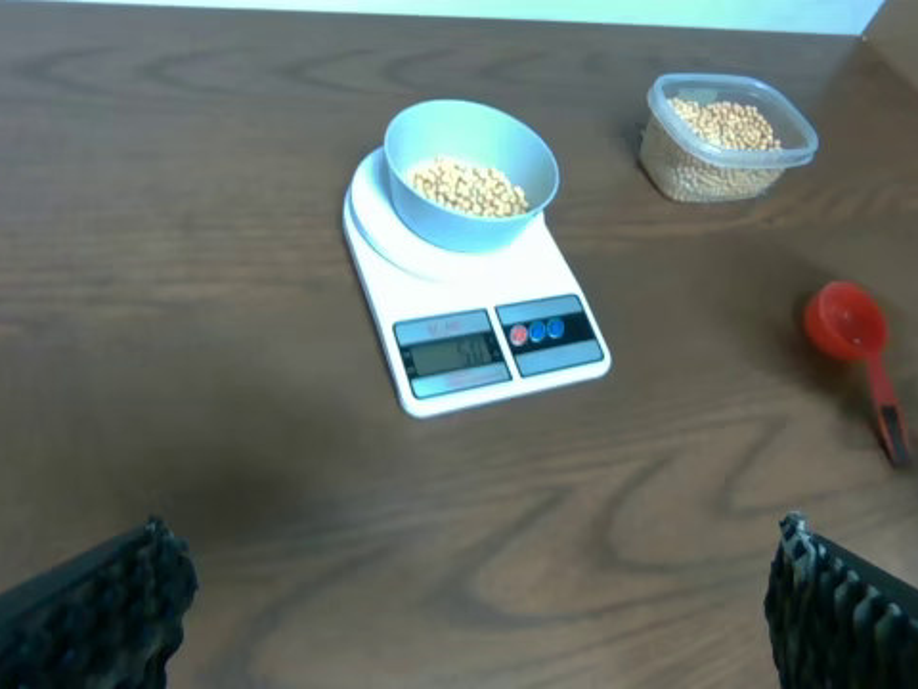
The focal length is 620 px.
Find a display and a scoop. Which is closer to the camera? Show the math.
Display: pixel (448, 355), depth ~ 39.7 cm
Scoop: pixel (844, 318), depth ~ 51.4 cm
Comparison: 39.7 < 51.4
Closer: display
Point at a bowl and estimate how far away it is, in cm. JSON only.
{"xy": [461, 131], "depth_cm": 45.0}
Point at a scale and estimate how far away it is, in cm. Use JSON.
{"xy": [490, 335], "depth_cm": 41.3}
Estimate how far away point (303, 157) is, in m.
0.491
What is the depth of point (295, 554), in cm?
32.3
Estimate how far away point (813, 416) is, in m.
0.473
